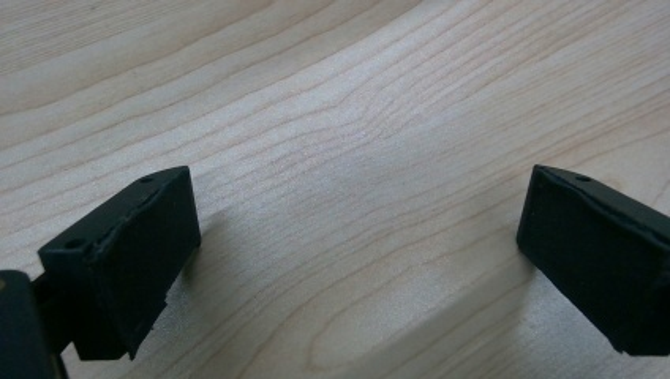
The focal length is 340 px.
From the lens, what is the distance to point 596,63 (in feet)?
0.41

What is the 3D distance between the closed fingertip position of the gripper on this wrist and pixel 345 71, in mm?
49

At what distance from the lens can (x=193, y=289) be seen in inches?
3.61

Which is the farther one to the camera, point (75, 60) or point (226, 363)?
point (75, 60)

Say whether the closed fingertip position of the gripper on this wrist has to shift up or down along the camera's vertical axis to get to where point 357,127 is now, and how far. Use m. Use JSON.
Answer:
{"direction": "up", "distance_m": 0.027}

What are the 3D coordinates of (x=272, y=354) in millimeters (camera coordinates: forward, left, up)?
(86, 15, -42)

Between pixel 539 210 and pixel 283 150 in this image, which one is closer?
pixel 539 210

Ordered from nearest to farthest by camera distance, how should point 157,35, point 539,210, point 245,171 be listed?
point 539,210, point 245,171, point 157,35

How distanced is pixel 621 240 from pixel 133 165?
123 millimetres

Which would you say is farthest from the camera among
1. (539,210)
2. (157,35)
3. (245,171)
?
(157,35)

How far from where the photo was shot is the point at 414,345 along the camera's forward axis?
0.284ft

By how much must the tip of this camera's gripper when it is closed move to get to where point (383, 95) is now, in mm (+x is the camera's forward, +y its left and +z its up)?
(5, -6, 39)

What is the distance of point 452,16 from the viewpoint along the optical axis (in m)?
0.13

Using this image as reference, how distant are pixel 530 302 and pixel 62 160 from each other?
0.14m

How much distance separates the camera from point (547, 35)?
13.0 cm

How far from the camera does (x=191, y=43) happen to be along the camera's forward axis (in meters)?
0.12

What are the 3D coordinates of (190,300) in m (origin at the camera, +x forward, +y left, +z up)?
(0.091, 0.038, -0.030)

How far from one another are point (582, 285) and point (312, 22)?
119 mm

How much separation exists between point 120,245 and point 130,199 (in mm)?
12

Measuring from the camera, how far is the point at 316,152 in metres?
0.11

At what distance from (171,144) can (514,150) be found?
0.11 metres

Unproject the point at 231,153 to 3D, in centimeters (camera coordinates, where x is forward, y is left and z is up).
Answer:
(10.8, 3.2, 1.1)

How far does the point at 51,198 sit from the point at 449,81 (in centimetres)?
13.3

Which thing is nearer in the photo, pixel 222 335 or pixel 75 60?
pixel 222 335

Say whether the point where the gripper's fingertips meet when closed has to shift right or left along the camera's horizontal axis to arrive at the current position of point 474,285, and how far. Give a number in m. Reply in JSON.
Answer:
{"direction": "right", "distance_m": 0.028}

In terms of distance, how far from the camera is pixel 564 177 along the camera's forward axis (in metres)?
0.07

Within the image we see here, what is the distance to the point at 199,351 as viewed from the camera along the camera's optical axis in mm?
86
